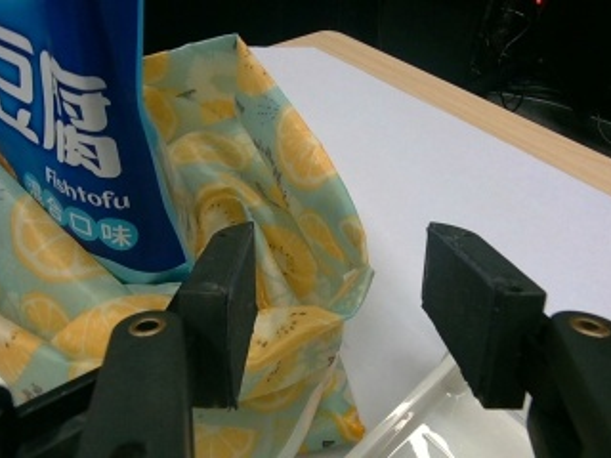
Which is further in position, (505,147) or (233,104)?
(505,147)

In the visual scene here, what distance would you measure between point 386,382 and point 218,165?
0.150 meters

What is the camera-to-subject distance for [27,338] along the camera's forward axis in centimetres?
15.6

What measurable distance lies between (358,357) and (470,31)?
148.5cm

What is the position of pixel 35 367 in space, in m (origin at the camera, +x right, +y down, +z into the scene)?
(-0.096, 0.049, 0.146)

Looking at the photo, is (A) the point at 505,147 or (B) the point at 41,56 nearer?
(B) the point at 41,56

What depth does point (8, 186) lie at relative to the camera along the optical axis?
169mm

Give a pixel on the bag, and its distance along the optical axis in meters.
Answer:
(283, 163), 0.201 meters

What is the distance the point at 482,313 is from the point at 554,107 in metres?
1.960

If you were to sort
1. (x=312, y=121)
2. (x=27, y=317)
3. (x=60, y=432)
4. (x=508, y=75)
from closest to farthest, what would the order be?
(x=60, y=432), (x=27, y=317), (x=312, y=121), (x=508, y=75)

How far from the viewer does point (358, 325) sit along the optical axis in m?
0.244

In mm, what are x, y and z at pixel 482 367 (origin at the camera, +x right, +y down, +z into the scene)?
(32, 25, 74)

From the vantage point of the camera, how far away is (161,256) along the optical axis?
6.42 inches

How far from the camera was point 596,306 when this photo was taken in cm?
25.8

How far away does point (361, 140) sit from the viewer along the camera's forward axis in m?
0.375

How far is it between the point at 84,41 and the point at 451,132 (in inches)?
13.49

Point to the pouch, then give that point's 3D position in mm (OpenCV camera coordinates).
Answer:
[44, 105], at (-88, -42, 139)

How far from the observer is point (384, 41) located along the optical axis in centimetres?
156.3

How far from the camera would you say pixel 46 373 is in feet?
0.460
